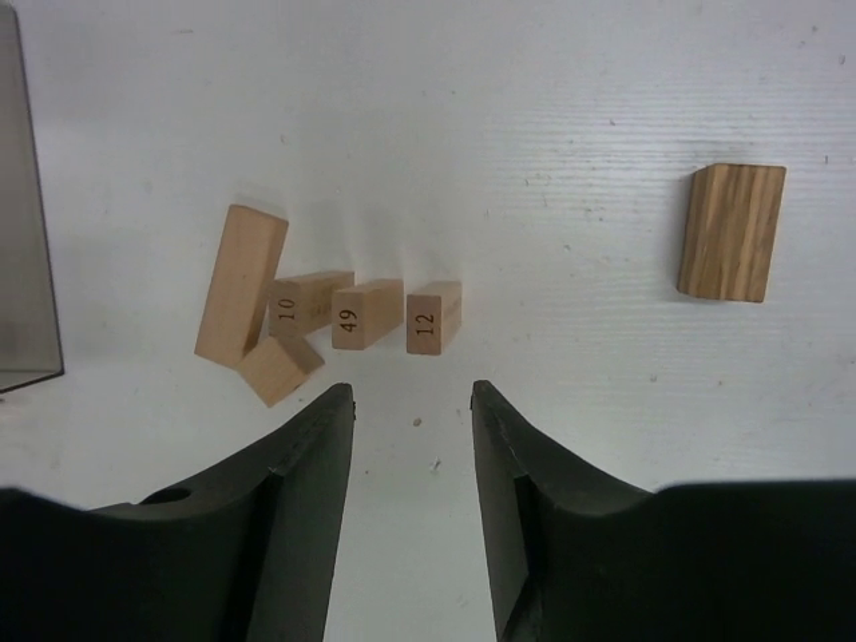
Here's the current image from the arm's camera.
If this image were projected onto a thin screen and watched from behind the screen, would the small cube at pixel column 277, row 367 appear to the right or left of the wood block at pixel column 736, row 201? right
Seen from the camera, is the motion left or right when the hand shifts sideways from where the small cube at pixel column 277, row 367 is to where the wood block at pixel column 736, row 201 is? right
